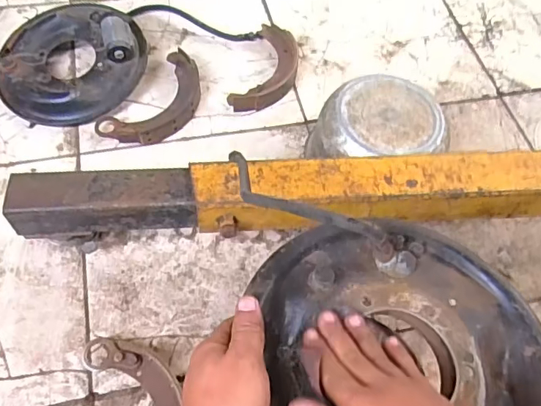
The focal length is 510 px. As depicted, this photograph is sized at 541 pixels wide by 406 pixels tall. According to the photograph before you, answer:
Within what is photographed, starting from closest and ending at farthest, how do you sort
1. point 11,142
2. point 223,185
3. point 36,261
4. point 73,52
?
point 223,185 → point 36,261 → point 11,142 → point 73,52

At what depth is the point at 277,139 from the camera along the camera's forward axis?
90.4 cm

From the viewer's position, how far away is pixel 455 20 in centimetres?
108.4

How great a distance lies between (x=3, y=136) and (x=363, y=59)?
674 millimetres

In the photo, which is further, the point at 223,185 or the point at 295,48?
the point at 295,48

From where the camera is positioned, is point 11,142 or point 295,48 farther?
point 295,48

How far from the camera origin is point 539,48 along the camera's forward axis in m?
1.05

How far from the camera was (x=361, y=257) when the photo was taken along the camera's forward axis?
0.47 metres

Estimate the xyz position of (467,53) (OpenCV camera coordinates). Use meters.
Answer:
(0.400, -0.305, 1.038)

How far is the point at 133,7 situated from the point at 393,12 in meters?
0.54

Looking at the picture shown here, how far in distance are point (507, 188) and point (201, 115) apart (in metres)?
0.51

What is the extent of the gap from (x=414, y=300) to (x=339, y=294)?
69mm

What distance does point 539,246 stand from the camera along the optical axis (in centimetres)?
82.8

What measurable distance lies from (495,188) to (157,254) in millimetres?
489

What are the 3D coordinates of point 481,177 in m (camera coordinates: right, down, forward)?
(0.282, -0.034, 0.684)

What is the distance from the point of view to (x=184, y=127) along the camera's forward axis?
89.2 cm

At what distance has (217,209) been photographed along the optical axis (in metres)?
0.64

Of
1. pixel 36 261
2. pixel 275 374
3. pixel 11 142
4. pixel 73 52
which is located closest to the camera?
pixel 275 374

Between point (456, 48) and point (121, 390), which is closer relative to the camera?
point (121, 390)

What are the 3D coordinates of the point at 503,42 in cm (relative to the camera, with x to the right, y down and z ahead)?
(48.4, -33.2, 105.9)

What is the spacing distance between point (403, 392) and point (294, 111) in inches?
26.03

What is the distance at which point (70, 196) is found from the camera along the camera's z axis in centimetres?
63.2

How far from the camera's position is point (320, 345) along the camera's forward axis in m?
0.40
